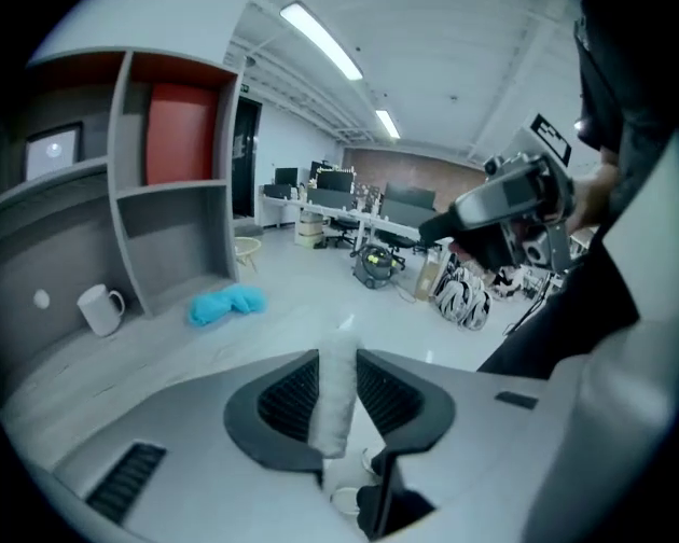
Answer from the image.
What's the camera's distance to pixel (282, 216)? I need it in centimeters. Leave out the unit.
379

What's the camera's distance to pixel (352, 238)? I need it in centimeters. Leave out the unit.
342

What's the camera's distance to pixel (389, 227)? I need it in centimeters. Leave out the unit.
197

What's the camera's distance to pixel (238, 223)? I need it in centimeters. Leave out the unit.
289

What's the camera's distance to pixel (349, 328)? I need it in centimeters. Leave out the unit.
134

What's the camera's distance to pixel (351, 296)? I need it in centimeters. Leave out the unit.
176

